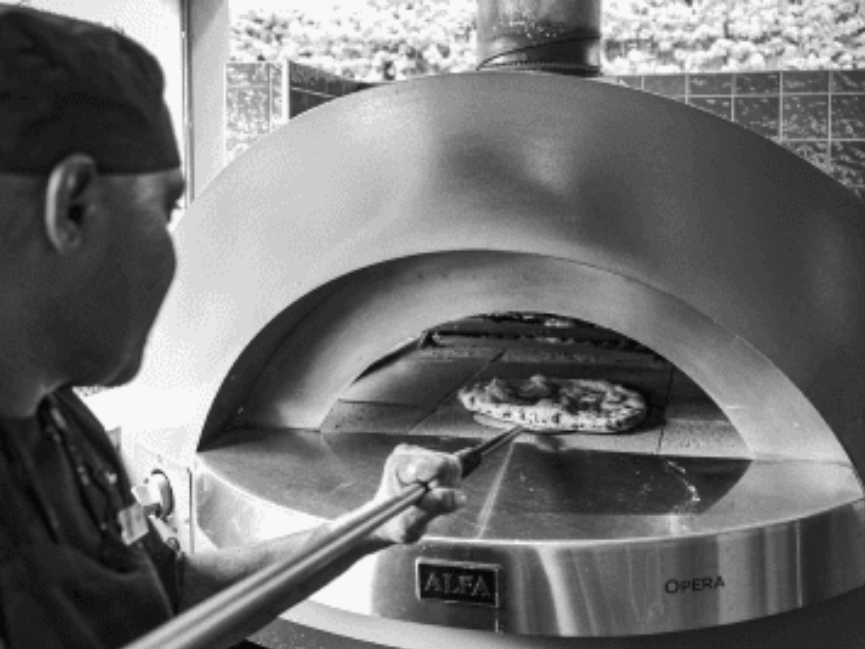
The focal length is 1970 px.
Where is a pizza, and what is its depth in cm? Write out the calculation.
Location: (557, 404)
Opposite edges: (460, 397), (647, 412)
Apparent span = √((647 - 460)² + (412 - 397)²) = 188 px
Real span ≈ 28.0 cm
Distance = focal length × real span / apparent span = 1970 × 28.0 / 188 = 293.4 cm
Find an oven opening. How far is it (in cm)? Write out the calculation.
Location: (526, 356)
Opposite edges: (360, 375), (720, 409)
Apparent span = √((720 - 360)² + (409 - 375)²) = 362 px
Real span ≈ 59.4 cm
Distance = focal length × real span / apparent span = 1970 × 59.4 / 362 = 323.3 cm
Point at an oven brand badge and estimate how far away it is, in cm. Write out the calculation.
Location: (458, 582)
Opposite edges: (416, 577), (499, 587)
Apparent span = √((499 - 416)² + (587 - 577)²) = 84 px
Real span ≈ 10.7 cm
Distance = focal length × real span / apparent span = 1970 × 10.7 / 84 = 250.9 cm
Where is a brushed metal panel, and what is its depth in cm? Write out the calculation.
Location: (562, 533)
Opposite edges: (198, 504), (863, 557)
Apparent span = √((863 - 198)² + (557 - 504)²) = 667 px
Real span ≈ 86.0 cm
Distance = focal length × real span / apparent span = 1970 × 86.0 / 667 = 254.0 cm
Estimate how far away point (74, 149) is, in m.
1.82
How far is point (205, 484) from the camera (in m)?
2.83
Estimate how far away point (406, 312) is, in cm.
286.7
